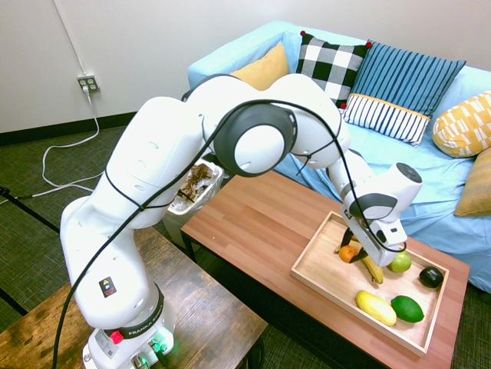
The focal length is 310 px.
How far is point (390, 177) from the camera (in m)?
0.706
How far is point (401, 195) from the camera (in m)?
0.711
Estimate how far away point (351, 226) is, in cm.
90.1
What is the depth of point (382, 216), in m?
0.721
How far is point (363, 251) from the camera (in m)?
0.878
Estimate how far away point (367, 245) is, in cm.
84.8
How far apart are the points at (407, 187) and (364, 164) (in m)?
0.111
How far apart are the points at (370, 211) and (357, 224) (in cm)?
18.5
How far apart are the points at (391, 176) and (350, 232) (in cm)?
26.9
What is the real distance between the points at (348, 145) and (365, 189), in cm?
20.2
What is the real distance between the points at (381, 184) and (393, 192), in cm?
3.3
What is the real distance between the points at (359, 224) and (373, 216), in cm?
16.0
